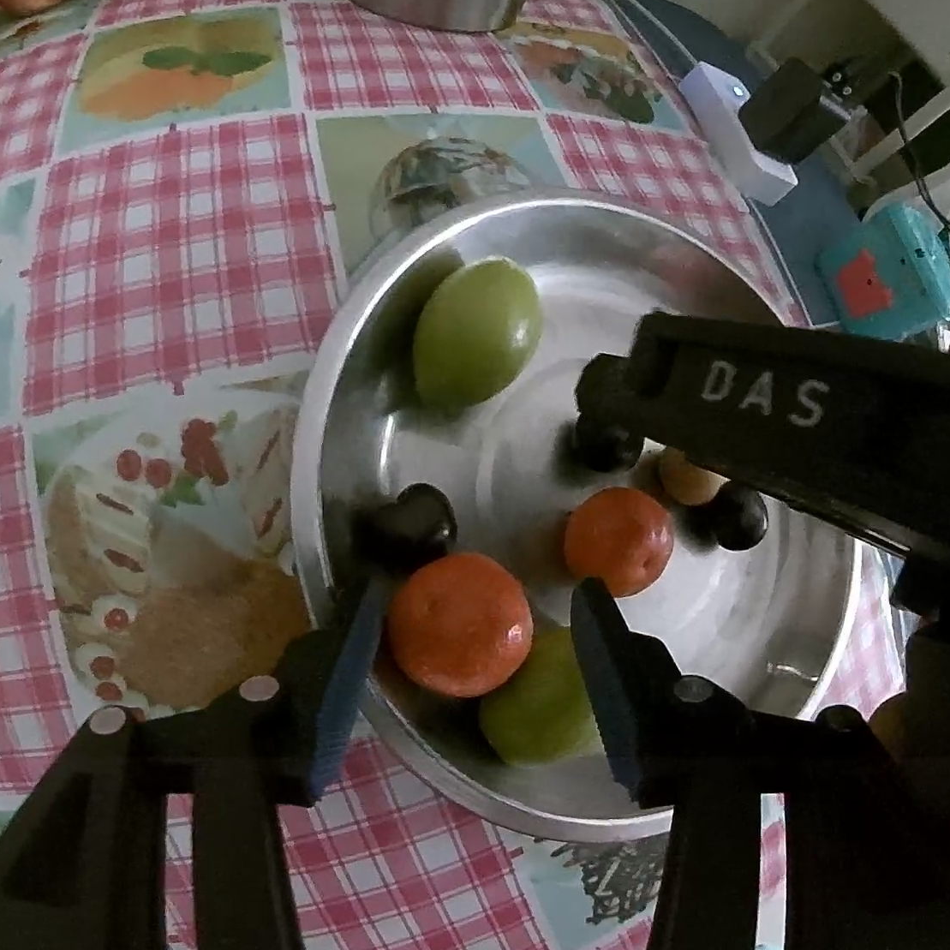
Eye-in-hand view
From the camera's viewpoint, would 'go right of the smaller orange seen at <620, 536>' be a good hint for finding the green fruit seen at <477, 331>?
No
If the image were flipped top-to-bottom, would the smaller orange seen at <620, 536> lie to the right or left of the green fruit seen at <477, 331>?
Right
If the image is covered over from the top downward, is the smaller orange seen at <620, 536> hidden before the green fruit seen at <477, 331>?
No
